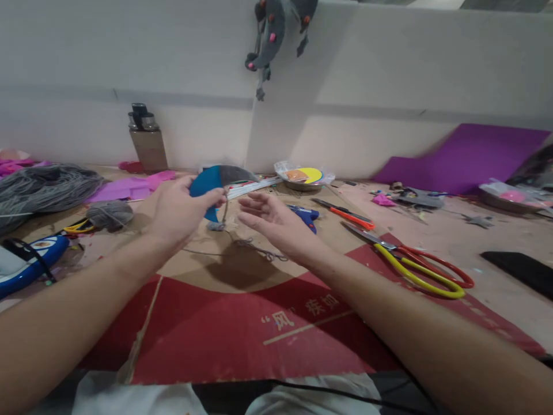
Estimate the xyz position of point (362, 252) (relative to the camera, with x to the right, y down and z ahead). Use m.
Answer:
(0.153, 0.110, 0.390)

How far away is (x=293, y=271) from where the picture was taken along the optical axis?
0.299 m

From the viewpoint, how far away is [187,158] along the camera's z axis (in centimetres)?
59.5

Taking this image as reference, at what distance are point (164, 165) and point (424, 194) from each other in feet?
2.808

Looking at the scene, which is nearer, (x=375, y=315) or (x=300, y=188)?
(x=375, y=315)

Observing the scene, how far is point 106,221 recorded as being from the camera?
260 mm

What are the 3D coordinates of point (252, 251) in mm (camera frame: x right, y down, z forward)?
(-41, 100, 313)

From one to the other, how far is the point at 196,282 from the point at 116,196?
354 millimetres

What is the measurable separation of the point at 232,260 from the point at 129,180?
1.347 ft

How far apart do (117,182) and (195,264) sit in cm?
38.8

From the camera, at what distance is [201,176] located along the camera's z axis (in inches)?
8.89

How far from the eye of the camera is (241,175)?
250 mm

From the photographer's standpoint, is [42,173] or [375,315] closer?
[375,315]

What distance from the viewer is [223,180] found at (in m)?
0.243

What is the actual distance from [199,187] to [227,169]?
51mm

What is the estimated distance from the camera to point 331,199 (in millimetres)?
571

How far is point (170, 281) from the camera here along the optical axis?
0.744 ft

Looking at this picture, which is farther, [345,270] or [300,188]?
[300,188]

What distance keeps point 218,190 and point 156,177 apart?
0.374m

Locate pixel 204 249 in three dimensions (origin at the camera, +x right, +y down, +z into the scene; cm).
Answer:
(-12.0, 9.5, 29.3)

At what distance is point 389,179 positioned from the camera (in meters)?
0.775
